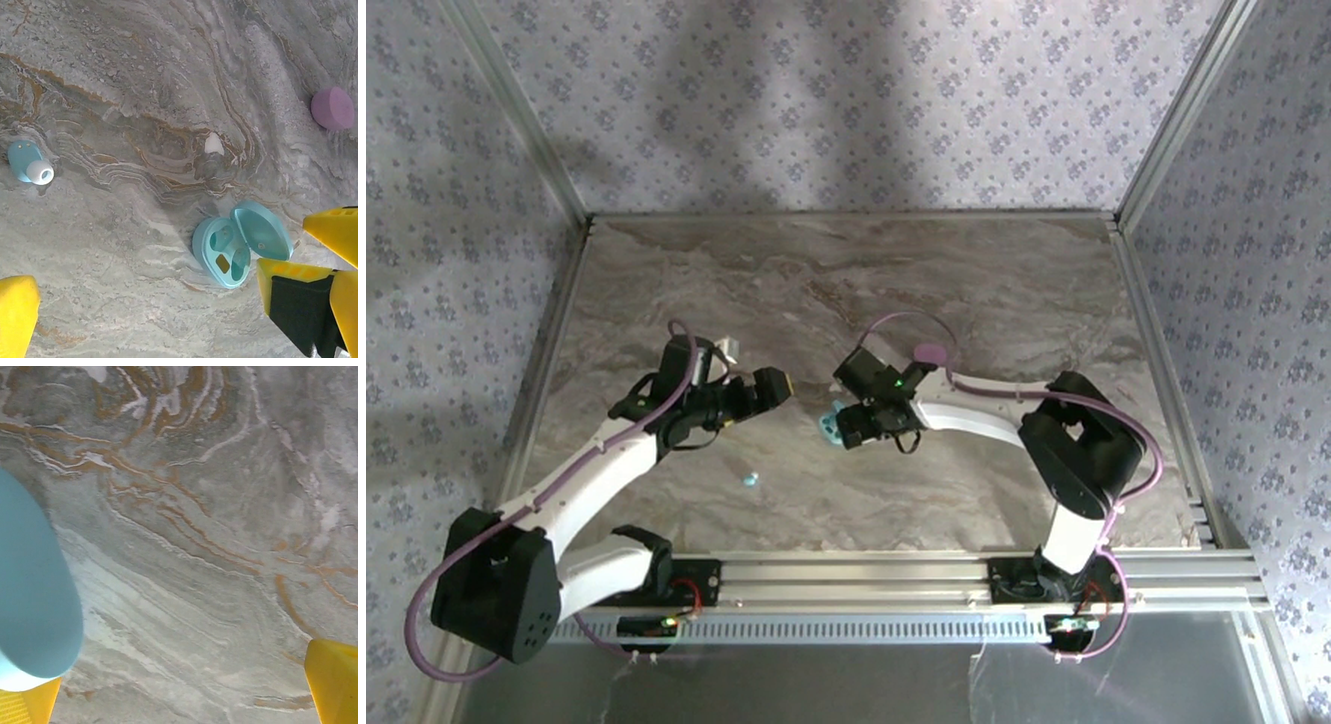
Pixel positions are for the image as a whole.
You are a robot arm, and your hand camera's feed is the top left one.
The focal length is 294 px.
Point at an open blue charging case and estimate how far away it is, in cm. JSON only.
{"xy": [241, 242], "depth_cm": 22.7}
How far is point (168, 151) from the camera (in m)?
0.212
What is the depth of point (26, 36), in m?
0.157
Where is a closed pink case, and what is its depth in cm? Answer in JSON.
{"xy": [332, 107], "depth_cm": 31.0}
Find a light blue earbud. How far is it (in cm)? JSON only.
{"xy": [30, 162], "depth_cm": 14.3}
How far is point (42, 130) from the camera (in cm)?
16.1
